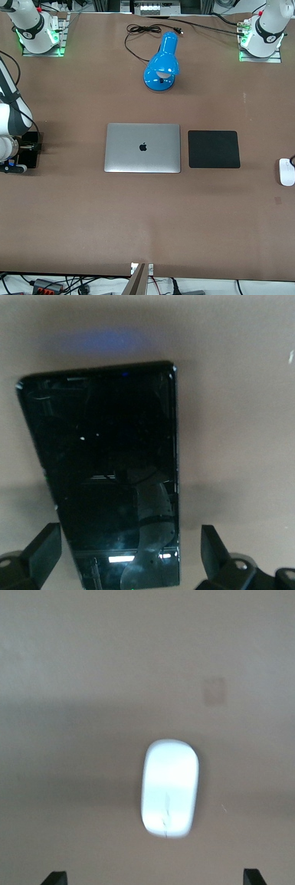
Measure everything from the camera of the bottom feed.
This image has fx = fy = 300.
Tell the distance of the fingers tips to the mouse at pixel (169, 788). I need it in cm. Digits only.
18.3

